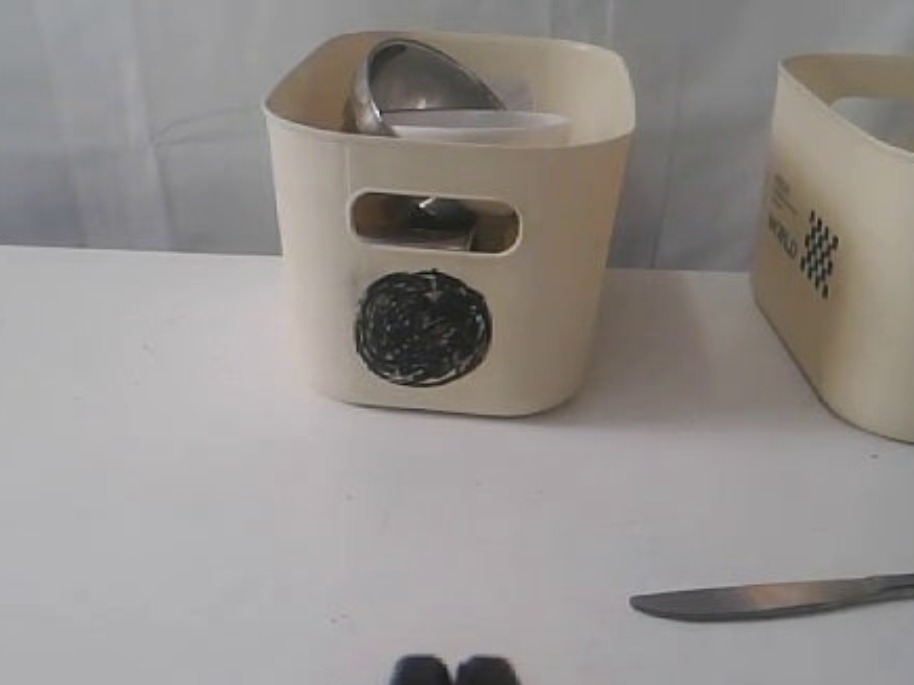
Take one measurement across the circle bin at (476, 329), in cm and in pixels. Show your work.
True size ≈ 18.6 cm
Edges: (279, 211), (610, 232)
Size in pixels = sqrt((610 - 279)^2 + (232 - 211)^2) = 332 px
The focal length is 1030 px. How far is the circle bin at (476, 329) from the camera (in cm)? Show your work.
Depth = focal length * true size / size in pixels = 1030 * 18.6 / 332 = 57.7 cm
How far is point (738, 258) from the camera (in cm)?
88.0
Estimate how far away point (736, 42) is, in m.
0.807
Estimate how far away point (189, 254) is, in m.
0.813
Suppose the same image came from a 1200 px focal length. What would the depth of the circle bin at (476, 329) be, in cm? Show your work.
Depth = focal length * true size / size in pixels = 1200 * 18.6 / 332 = 67.2 cm
